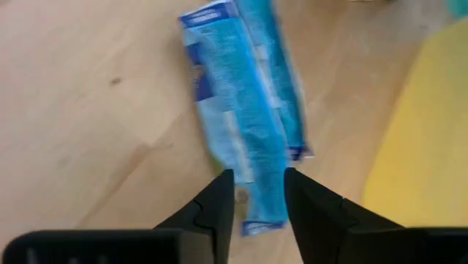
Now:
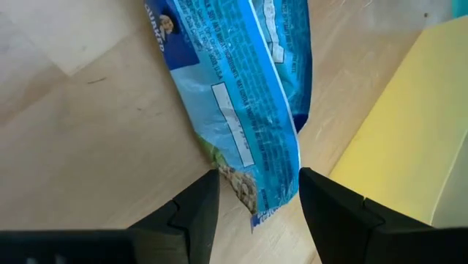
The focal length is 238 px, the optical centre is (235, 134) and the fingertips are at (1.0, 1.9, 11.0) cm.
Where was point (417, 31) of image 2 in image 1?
[418, 42]
